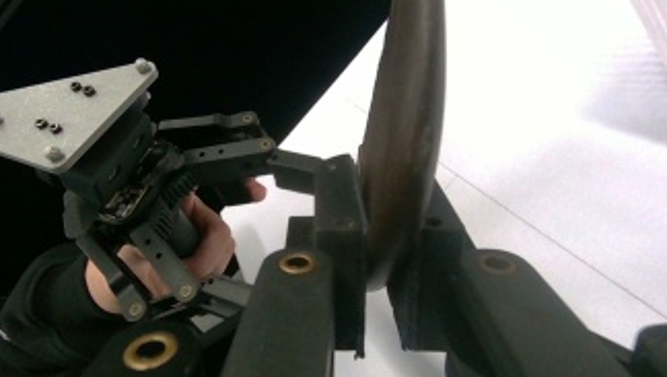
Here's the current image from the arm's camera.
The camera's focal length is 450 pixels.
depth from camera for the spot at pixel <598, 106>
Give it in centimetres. 27 centimetres
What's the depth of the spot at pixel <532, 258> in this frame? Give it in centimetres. 25 centimetres
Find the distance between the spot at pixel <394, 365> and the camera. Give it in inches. 11 inches
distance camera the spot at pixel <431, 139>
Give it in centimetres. 7 centimetres
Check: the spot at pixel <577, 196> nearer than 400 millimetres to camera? yes
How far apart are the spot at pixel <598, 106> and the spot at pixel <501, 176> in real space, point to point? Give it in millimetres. 70 millimetres
